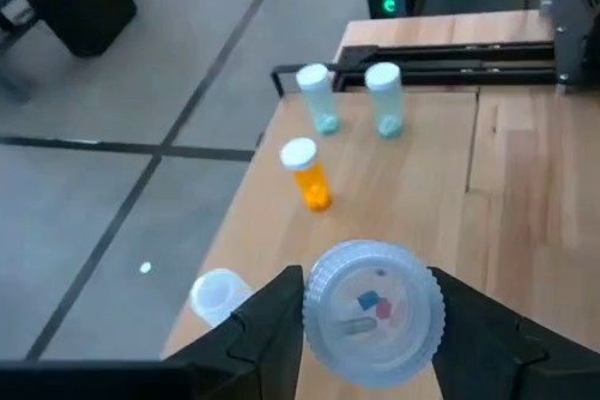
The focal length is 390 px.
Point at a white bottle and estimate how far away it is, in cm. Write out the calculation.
Position in the image: (220, 295)
Edges: (195, 313), (238, 274)
Size in pixels = sqrt((238 - 195)**2 + (313 - 274)**2) = 58 px
Physical size ~ 3.3 cm
Distance from the camera = focal length * physical size / size in pixels = 390 * 3.3 / 58 = 22.2 cm
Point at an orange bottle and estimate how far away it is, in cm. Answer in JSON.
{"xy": [305, 173], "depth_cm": 28.6}
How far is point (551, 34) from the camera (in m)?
0.578
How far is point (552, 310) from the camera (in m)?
0.376
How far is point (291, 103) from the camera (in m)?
0.409
